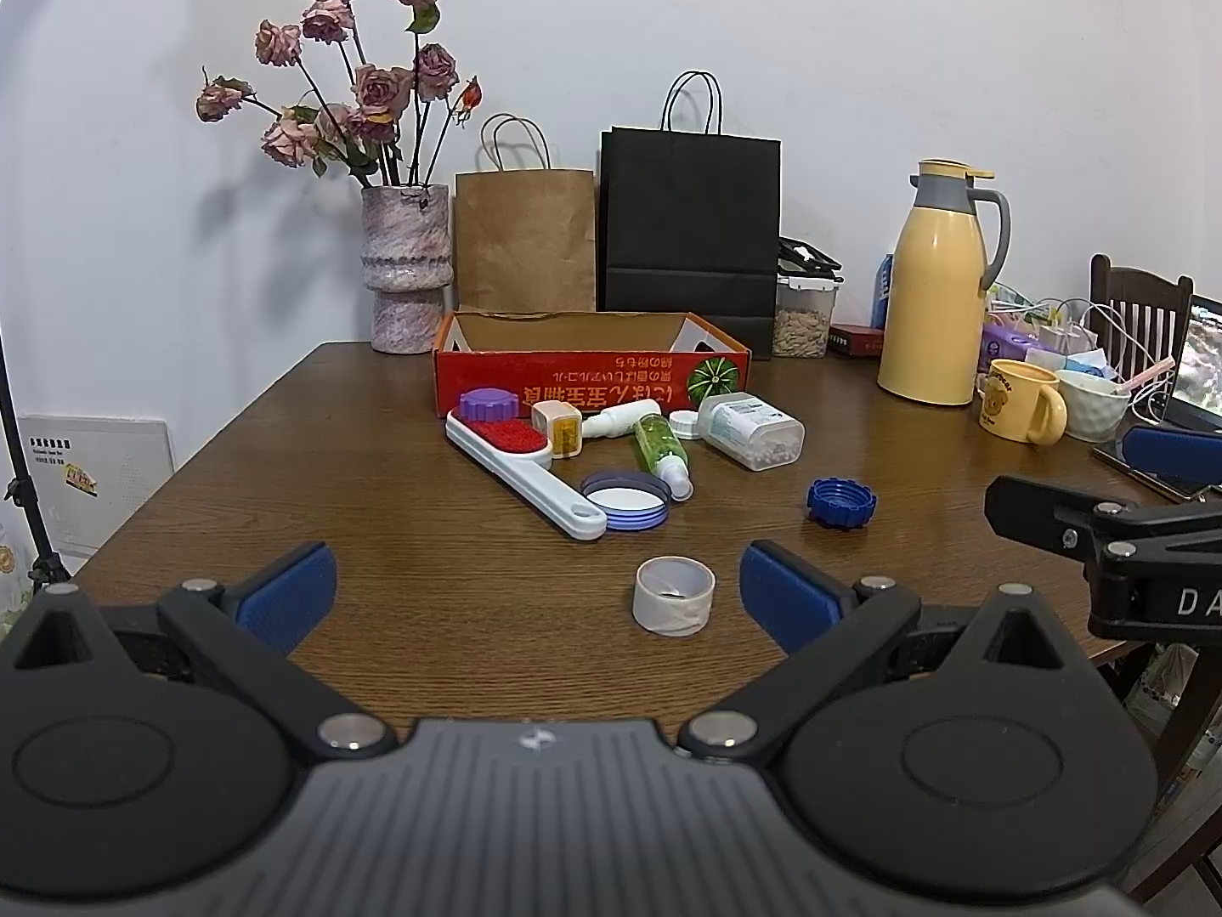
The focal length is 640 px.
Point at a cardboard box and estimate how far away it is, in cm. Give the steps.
Position in the image: (592, 361)
Edges: (434, 364), (749, 361)
Apparent size = sqrt((749 - 434)^2 + (364 - 361)^2) = 315 px
Physical size: about 32.0 cm
Depth = focal length * physical size / apparent size = 640 * 32.0 / 315 = 65.0 cm
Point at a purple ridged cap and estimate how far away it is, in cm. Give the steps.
Position in the image: (489, 403)
Edges: (458, 404), (518, 404)
Apparent size = 518 - 458 = 60 px
Physical size: about 5.2 cm
Depth = focal length * physical size / apparent size = 640 * 5.2 / 60 = 55.5 cm
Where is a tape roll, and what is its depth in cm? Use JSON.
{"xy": [672, 587], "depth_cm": 34.3}
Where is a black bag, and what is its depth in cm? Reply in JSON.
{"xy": [687, 223], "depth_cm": 84.1}
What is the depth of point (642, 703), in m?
0.271
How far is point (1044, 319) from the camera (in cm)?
89.1
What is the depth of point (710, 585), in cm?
32.7
